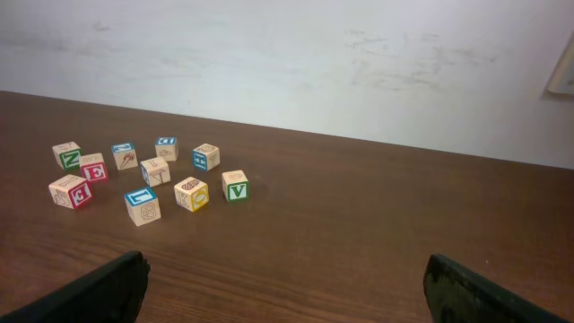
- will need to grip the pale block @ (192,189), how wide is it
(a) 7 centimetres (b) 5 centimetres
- b
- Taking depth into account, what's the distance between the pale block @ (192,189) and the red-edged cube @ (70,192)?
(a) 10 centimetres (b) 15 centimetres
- b
